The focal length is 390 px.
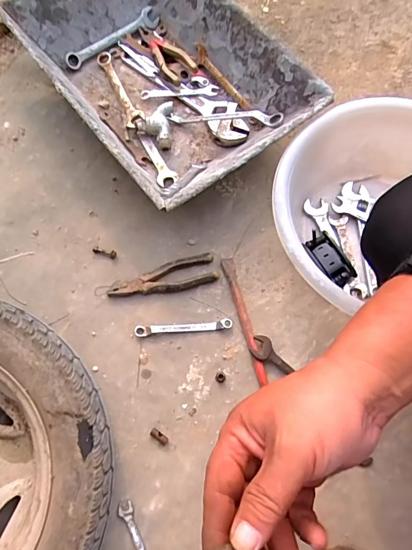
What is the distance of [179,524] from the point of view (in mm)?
496

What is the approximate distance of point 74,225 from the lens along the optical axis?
627mm

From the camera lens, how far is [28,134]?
678 mm

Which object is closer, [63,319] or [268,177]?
[63,319]

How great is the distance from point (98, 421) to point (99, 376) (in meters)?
0.090

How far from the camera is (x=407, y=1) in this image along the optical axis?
0.792 metres

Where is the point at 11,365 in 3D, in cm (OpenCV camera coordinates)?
(-22.9, 10.6, 45.3)

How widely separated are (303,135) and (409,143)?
19.0cm

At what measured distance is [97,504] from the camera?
435 mm

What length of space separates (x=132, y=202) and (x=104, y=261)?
0.365 feet

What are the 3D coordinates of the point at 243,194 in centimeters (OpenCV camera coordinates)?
(6.1, -13.5, 66.4)

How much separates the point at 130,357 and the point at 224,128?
402 millimetres

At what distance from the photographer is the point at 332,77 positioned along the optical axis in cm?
75.4

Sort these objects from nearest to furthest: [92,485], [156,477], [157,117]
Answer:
[92,485] < [156,477] < [157,117]

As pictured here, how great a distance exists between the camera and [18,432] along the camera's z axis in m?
0.478

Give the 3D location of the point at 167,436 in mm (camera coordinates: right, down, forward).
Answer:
(-53, 222, 532)

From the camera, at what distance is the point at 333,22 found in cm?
78.7

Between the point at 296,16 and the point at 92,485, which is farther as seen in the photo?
the point at 296,16

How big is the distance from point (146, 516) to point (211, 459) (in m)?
0.322

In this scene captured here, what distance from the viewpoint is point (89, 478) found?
0.438m

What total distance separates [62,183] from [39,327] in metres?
0.272

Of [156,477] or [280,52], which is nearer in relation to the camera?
[156,477]

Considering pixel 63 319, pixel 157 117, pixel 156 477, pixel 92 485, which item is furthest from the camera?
pixel 157 117
